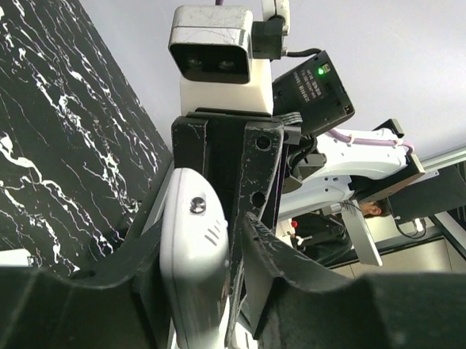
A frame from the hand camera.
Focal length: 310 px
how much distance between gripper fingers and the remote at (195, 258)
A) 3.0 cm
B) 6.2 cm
B
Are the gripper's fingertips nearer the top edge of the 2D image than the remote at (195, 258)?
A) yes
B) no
A
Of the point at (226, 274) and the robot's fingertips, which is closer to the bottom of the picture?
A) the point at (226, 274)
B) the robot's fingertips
A
